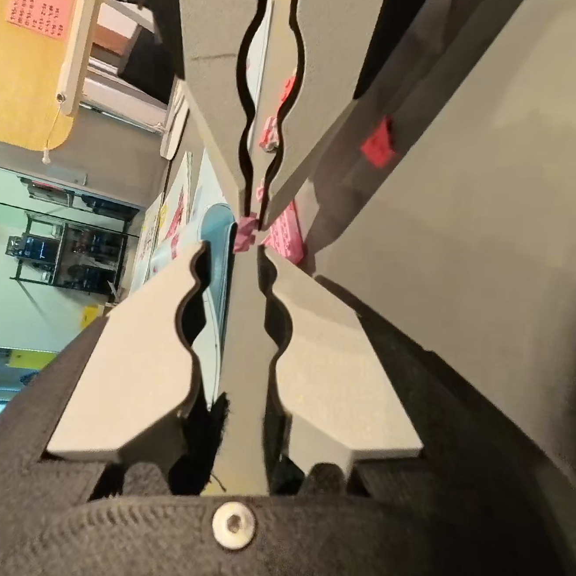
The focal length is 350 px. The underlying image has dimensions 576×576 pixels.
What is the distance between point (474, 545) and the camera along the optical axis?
56mm

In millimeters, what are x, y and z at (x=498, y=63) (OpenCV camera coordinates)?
(64, -70, 120)

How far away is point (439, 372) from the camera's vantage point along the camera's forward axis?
0.115 m

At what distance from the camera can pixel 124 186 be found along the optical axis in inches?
157.89

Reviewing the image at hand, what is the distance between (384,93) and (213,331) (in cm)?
17.9

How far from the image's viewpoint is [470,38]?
0.130 m

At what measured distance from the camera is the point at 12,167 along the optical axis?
127.36 inches

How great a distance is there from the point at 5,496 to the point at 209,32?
130 millimetres

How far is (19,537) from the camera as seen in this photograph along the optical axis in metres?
0.047

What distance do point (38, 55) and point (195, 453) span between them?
0.561 m

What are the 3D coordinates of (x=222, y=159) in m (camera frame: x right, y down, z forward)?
(-0.027, -0.050, 0.133)

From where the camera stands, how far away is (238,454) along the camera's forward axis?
0.652ft

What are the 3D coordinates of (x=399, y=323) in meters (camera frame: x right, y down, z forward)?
(0.037, 0.012, 0.130)

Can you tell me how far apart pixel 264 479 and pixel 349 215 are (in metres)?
0.133

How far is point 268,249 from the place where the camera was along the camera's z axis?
128mm

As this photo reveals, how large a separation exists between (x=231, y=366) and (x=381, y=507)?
0.589 ft

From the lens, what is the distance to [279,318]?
104 millimetres
